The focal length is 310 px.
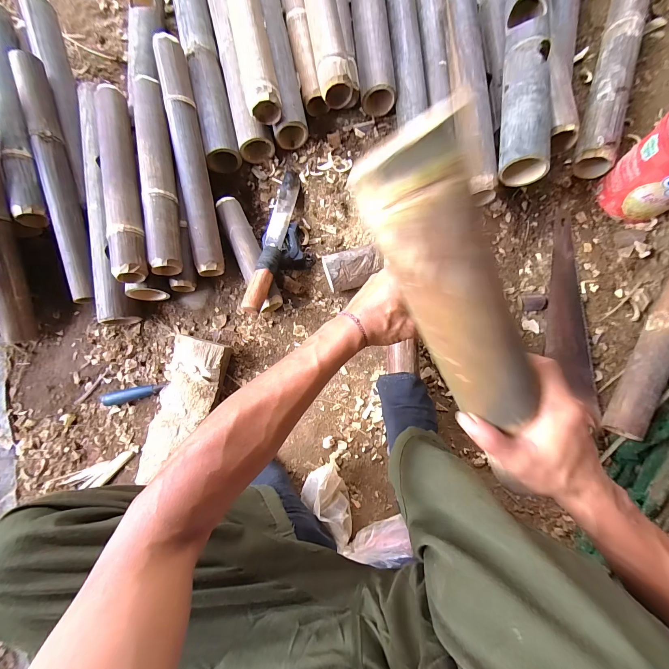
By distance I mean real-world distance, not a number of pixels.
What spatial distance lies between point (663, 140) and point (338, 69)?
0.557m

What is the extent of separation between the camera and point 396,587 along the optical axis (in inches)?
13.68

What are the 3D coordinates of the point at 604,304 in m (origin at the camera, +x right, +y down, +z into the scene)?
(0.537, -0.059, 0.607)

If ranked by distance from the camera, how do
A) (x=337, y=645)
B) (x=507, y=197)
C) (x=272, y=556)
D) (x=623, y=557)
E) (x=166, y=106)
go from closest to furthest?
(x=623, y=557)
(x=337, y=645)
(x=272, y=556)
(x=166, y=106)
(x=507, y=197)

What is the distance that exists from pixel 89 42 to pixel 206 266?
0.707 m

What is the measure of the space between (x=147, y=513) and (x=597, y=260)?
2.699 feet

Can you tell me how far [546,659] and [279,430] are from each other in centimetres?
20.8

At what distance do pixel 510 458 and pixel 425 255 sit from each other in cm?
18.6

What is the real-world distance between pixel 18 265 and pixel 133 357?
0.858 ft

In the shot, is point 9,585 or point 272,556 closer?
point 9,585

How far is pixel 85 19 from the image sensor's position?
0.746m

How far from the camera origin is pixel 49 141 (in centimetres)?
57.8

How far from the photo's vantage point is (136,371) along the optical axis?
627 mm

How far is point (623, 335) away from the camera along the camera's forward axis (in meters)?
0.605

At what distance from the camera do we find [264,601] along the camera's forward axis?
0.319 metres

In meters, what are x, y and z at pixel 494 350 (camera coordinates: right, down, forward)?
(0.122, 0.012, 0.232)

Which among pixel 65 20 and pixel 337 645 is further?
pixel 65 20

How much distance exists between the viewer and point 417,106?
1.965ft

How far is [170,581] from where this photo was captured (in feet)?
0.644

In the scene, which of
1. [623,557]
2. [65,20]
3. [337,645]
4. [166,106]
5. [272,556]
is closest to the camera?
[623,557]

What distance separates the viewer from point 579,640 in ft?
0.470

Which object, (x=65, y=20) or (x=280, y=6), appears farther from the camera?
(x=65, y=20)

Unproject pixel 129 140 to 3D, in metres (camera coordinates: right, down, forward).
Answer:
(-0.382, -0.360, 0.569)
